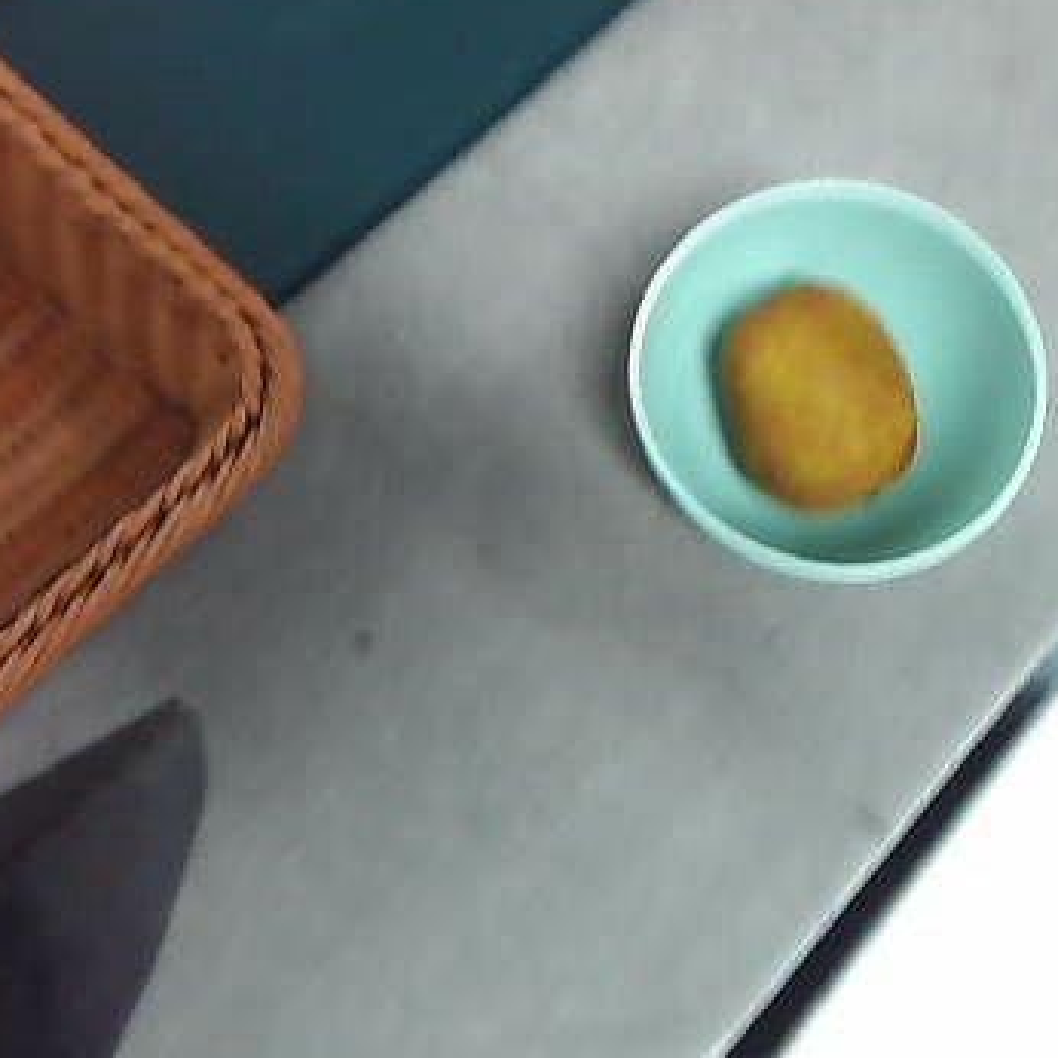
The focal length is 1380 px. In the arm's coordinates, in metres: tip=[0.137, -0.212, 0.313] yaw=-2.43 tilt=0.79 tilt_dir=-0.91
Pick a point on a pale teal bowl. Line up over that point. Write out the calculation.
Pale teal bowl: at (946, 292)
Where the gripper would land: (679, 939)
Gap right in the image ≈ 0.081 m
Gap up in the image ≈ 0.183 m
Image right, in the arm's axes = (cos(yaw), sin(yaw)) = (cos(-2.43), sin(-2.43)) = (-0.757, -0.653)
Image up, in the arm's axes = (-sin(yaw), cos(yaw)) = (0.653, -0.757)
Move = gap right × image right + gap up × image up = 0.081 × (-0.757, -0.653) + 0.183 × (0.653, -0.757) = (0.058, -0.191) m
Target = tip + move = (0.137, -0.212) + (0.058, -0.191) = (0.195, -0.403) m
Distance to move = √(0.058² + (-0.191)²) = 0.200 m
Lined up before the move (within 0.02 m)? 0.200 ≥ 0.02, so no
